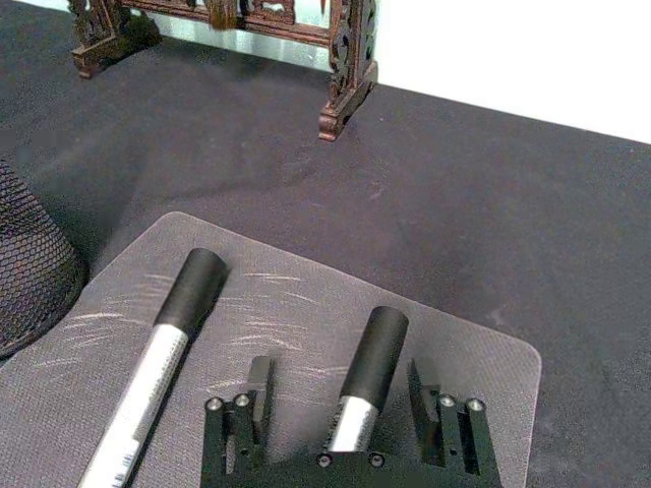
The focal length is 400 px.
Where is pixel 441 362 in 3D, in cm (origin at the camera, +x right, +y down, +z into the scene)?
(5.7, 5.6, 19.0)

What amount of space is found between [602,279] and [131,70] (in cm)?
42.4

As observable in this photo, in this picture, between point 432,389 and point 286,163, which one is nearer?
point 432,389

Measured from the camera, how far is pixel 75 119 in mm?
330

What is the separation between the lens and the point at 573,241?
240 millimetres

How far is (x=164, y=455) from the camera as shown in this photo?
0.164m

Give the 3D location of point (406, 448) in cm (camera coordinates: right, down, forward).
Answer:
(3.5, 8.5, 16.6)

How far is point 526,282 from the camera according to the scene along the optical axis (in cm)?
22.0

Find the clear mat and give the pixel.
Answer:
[488,346]

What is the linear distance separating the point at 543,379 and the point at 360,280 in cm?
9.9

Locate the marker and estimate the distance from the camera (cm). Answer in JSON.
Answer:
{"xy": [372, 352], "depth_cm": 17.1}

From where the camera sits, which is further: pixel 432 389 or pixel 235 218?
pixel 235 218

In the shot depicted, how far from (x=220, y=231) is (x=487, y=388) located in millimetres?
169

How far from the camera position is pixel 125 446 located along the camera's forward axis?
0.510ft

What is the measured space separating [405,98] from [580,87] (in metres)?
0.132

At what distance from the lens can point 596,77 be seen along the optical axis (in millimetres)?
290

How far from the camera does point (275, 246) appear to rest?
0.238 metres

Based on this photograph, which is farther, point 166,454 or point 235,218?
point 235,218

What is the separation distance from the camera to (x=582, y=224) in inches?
9.80
